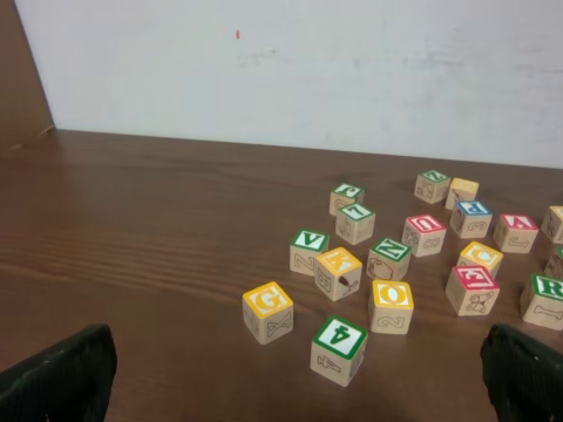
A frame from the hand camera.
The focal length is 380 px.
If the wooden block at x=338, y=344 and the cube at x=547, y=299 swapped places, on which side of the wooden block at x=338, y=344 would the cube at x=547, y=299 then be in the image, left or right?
left
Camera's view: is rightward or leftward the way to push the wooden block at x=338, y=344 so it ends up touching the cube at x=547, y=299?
rightward
